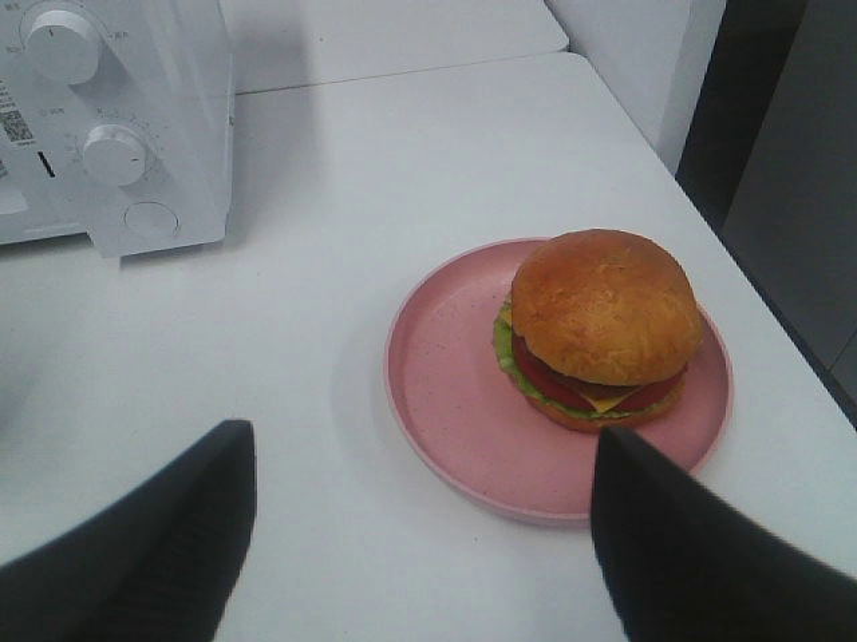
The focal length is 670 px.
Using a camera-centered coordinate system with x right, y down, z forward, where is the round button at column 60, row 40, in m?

(-0.200, -0.140, 0.369)

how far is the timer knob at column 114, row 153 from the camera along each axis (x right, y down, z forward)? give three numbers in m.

(-0.196, -0.090, 0.423)

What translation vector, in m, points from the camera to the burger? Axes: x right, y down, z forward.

(0.087, 0.012, 0.343)

